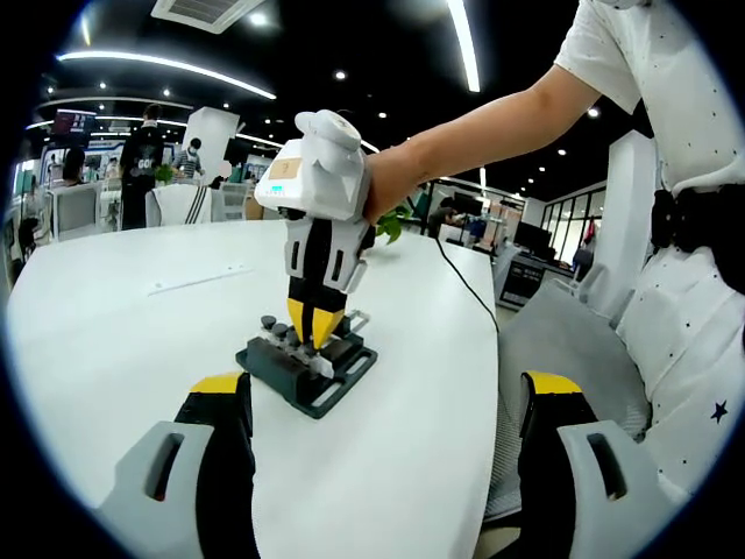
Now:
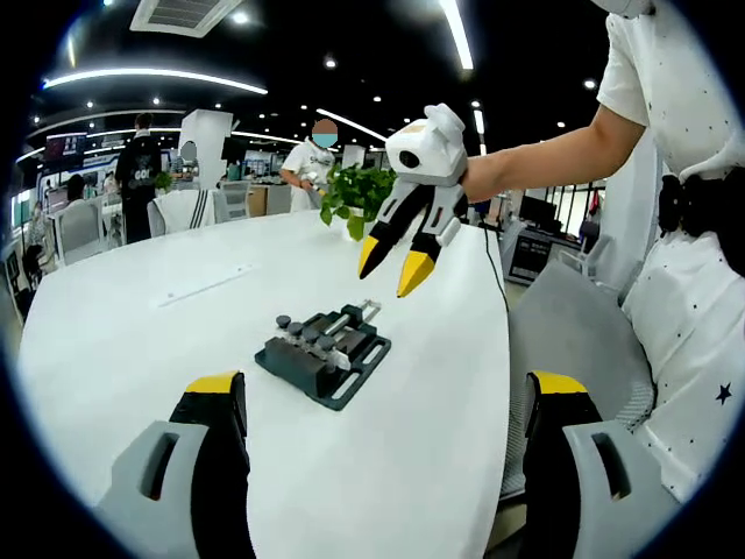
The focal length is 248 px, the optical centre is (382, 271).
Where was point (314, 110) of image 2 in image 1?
hidden
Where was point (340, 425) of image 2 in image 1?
[321, 433]
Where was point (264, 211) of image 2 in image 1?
[261, 216]
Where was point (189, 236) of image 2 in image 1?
[183, 231]
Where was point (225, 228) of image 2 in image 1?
[220, 227]
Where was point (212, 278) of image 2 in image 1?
[202, 275]
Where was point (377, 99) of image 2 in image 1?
[383, 115]
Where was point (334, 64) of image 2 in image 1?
[343, 76]
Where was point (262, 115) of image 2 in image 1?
[268, 121]
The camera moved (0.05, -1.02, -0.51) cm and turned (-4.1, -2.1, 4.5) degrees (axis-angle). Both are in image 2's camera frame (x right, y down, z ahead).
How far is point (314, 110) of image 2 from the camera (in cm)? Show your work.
In image 1: hidden, so can't triangulate
Depth by eye: about 460.0 cm
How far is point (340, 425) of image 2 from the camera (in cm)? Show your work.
In image 1: (321, 433)
Lens distortion: too large to triangulate
Depth by eye: about 21.4 cm
